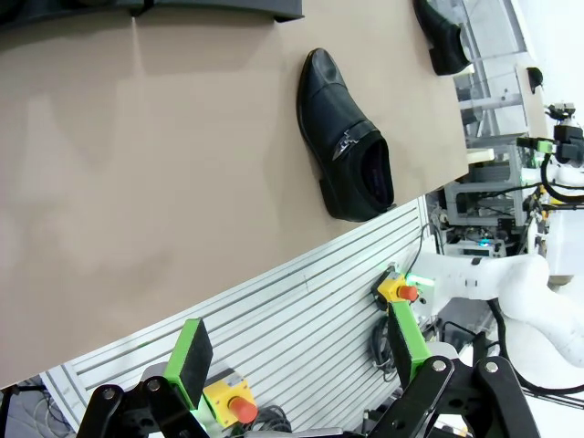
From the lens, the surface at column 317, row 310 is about 70.5 cm away.
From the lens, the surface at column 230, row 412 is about 49.5 cm away.
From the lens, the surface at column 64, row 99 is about 27.4 cm away.
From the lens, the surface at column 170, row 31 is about 34.3 cm away.
